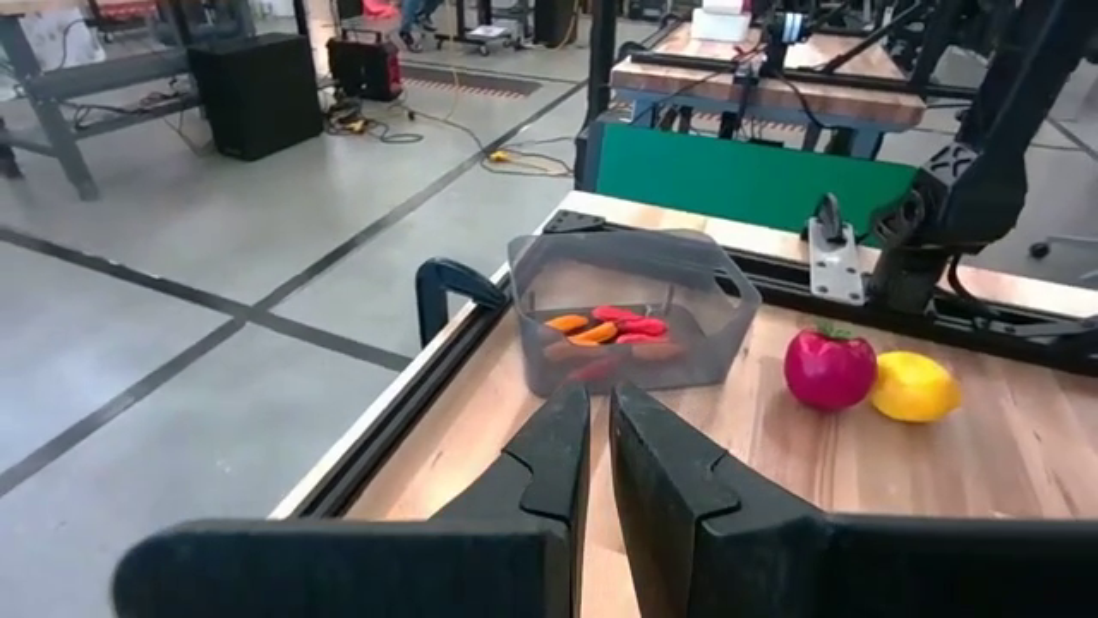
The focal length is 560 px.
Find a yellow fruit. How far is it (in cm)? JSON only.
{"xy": [917, 393], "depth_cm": 42.6}
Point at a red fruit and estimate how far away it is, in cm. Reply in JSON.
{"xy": [829, 357], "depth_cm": 42.7}
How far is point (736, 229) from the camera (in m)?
0.719
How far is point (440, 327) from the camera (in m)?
0.571
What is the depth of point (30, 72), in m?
2.489
